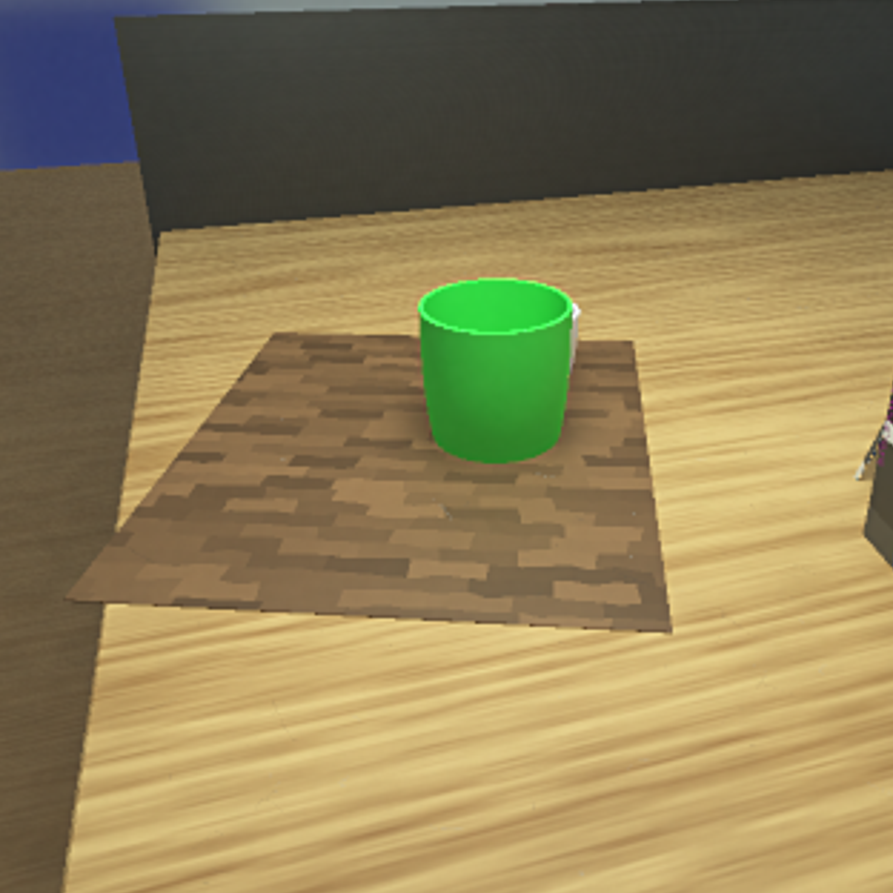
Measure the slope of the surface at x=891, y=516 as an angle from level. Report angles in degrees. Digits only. 90
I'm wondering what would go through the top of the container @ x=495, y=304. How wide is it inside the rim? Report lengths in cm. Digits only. 9.6
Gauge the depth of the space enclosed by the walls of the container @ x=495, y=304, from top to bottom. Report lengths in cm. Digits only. 9.2
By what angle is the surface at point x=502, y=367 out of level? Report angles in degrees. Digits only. 89
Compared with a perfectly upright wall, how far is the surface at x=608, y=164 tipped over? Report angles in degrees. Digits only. 0
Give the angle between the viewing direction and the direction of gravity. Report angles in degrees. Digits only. 60
